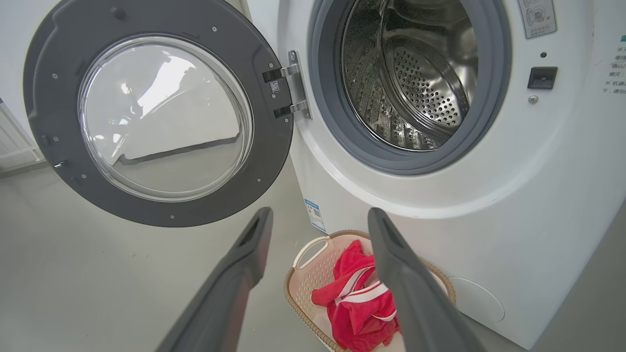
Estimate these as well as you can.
What's the depth of the washing machine at (513, 205) in this frame (centimetres)? Digits only.
Answer: 28.9
How far from the camera would you say the cream basket at (303, 259) is (centimetres)? Digits only.
Answer: 54.6
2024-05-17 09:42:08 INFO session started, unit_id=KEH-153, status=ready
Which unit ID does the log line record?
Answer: The log line records the unit ID KEH-153.
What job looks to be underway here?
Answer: It looks like laundry is being loaded into or unloaded from a machine.
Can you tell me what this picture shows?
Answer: A gripper points toward an open front-loading washing machine, with a basket holding a red and white garment on the floor in front of it.
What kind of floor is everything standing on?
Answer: Everything stands on a smooth, plain grey floor.
